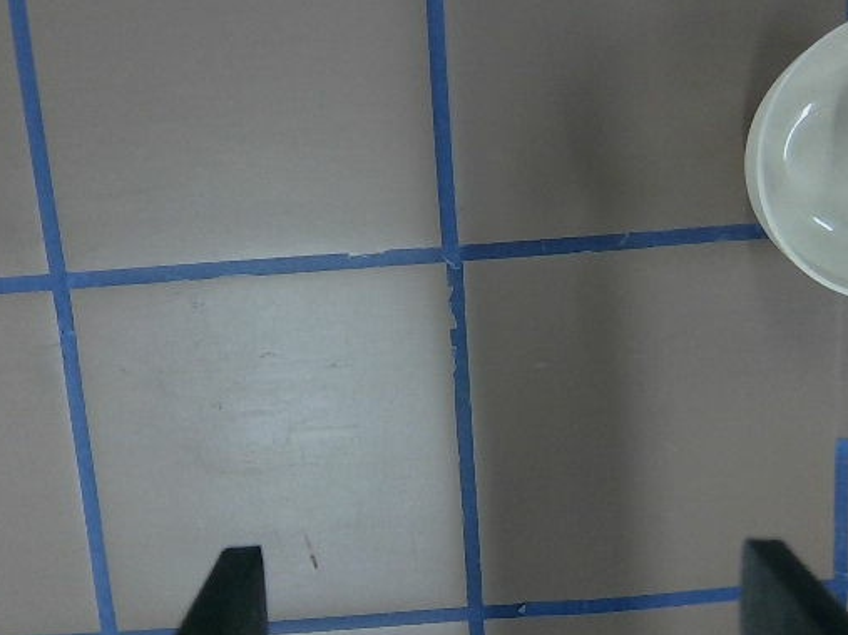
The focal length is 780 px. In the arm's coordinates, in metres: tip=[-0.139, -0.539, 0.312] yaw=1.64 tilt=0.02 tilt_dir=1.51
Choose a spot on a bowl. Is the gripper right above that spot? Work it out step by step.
Bowl: pixel (843, 119)
Spot straight below the gripper: (452, 314)
Offset right in the image ≈ 0.234 m
Offset up in the image ≈ 0.113 m
Image right, in the arm's axes = (cos(yaw), sin(yaw)) = (cos(1.64), sin(1.64)) = (-0.069, 0.998)
Image up, in the arm's axes = (-sin(yaw), cos(yaw)) = (-0.998, -0.069)
Move = offset right × image right + offset up × image up = 0.234 × (-0.069, 0.998) + 0.113 × (-0.998, -0.069) = (-0.129, 0.226) m
New position = tip + move = (-0.139, -0.539) + (-0.129, 0.226) = (-0.268, -0.313) m
Length of the move = √((-0.129)² + 0.226²) = 0.260 m
Lined up (within 0.02 m)? 0.260 ≥ 0.02, so no
